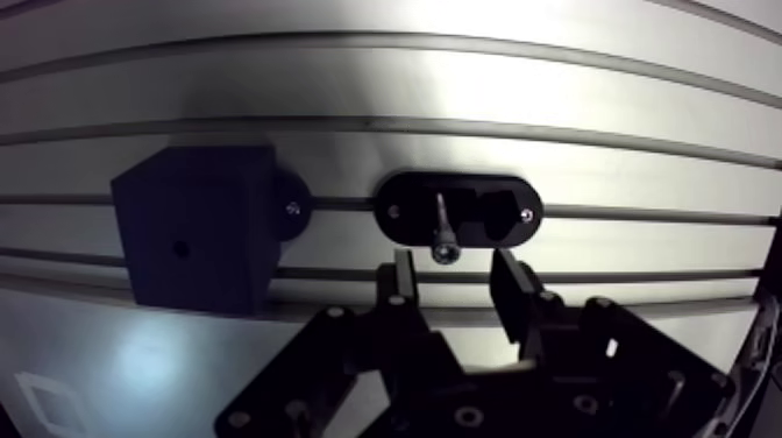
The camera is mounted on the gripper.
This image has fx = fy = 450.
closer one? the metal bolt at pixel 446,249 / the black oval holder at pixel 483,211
the metal bolt
